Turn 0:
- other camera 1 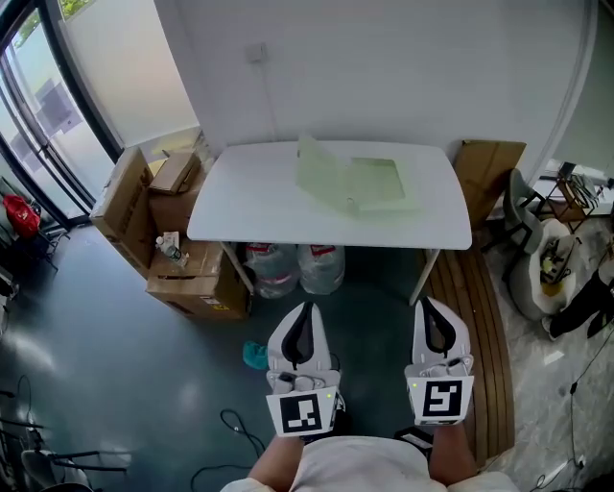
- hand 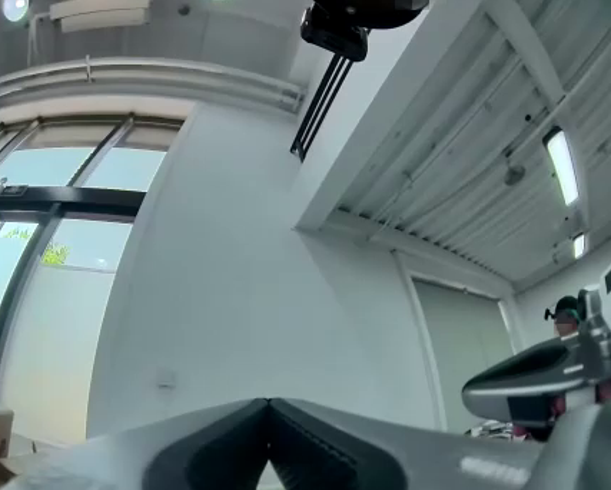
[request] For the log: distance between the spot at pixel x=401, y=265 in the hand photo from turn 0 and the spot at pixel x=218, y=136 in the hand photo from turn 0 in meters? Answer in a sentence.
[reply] distance from the spot at pixel x=401, y=265 in the hand photo from turn 0 to the spot at pixel x=218, y=136 in the hand photo from turn 0 is roughly 2.35 meters
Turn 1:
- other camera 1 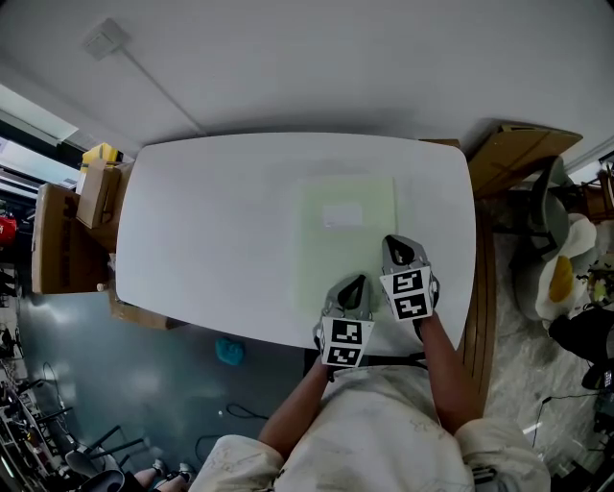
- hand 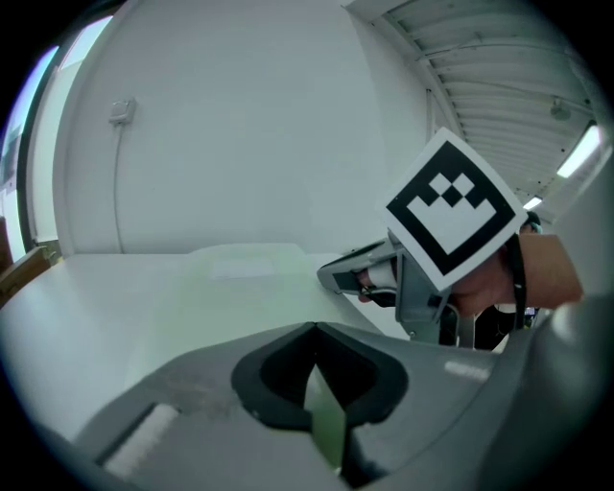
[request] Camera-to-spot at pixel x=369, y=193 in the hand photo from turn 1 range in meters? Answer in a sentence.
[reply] The camera depth at the spot at pixel x=369, y=193 in the hand photo from turn 1 is 0.79 meters.
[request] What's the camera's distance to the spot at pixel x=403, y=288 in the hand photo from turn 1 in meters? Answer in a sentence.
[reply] The camera's distance to the spot at pixel x=403, y=288 in the hand photo from turn 1 comes out to 0.09 meters.
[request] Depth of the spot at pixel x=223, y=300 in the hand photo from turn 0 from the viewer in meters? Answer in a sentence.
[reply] The spot at pixel x=223, y=300 in the hand photo from turn 0 is at a depth of 1.15 meters.
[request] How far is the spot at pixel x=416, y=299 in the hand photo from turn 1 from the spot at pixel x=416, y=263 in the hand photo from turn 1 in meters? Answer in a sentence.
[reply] The segment joining the spot at pixel x=416, y=299 in the hand photo from turn 1 and the spot at pixel x=416, y=263 in the hand photo from turn 1 has a length of 0.03 meters.
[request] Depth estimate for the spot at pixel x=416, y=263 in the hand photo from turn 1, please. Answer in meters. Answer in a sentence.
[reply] The spot at pixel x=416, y=263 in the hand photo from turn 1 appears at a camera distance of 0.07 meters.
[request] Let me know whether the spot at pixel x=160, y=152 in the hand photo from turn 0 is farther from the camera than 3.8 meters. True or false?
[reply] False
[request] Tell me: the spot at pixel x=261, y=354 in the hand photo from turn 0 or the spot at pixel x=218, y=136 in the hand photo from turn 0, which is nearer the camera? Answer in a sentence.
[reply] For the spot at pixel x=261, y=354 in the hand photo from turn 0 versus the spot at pixel x=218, y=136 in the hand photo from turn 0, closer to the camera is the spot at pixel x=261, y=354 in the hand photo from turn 0.
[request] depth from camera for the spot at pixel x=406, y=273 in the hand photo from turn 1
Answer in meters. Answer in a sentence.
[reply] In camera coordinates, the spot at pixel x=406, y=273 in the hand photo from turn 1 has a depth of 0.08 meters.
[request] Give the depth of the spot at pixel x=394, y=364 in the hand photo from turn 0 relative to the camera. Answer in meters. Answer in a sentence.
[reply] In camera coordinates, the spot at pixel x=394, y=364 in the hand photo from turn 0 has a depth of 1.42 meters.
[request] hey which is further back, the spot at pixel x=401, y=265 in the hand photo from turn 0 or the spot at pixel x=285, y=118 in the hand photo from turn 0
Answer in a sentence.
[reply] Of the pair the spot at pixel x=401, y=265 in the hand photo from turn 0 and the spot at pixel x=285, y=118 in the hand photo from turn 0, the one farther out is the spot at pixel x=285, y=118 in the hand photo from turn 0.
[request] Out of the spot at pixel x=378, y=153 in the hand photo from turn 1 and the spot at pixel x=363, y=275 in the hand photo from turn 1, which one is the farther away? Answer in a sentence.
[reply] Comparing how far the spot at pixel x=378, y=153 in the hand photo from turn 1 and the spot at pixel x=363, y=275 in the hand photo from turn 1 are from the camera, the farther is the spot at pixel x=378, y=153 in the hand photo from turn 1.
